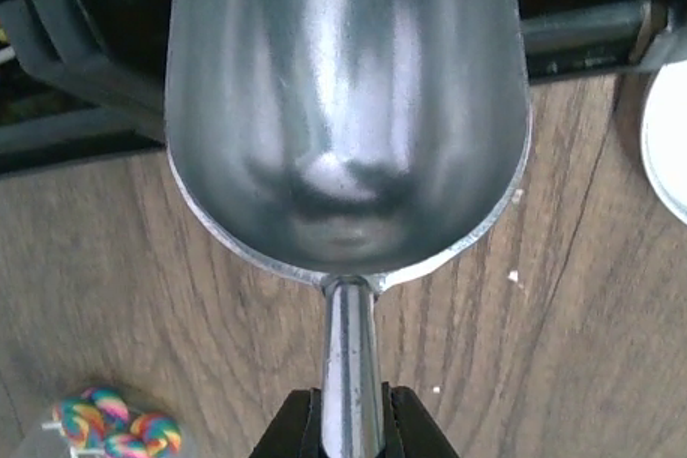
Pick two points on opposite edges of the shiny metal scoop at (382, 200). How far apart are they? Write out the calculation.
Physical size: about 4.7 cm
Endpoints: (188, 200), (506, 200)
Size in pixels = 506 - 188 = 318 px
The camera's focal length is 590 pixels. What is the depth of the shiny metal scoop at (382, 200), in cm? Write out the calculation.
Distance from the camera = focal length * physical size / size in pixels = 590 * 4.7 / 318 = 8.7 cm
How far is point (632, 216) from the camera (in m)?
0.190
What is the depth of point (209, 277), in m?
0.240
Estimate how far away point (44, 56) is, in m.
0.108
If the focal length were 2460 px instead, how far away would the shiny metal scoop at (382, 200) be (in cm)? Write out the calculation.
Distance from the camera = focal length * physical size / size in pixels = 2460 * 4.7 / 318 = 36.4 cm
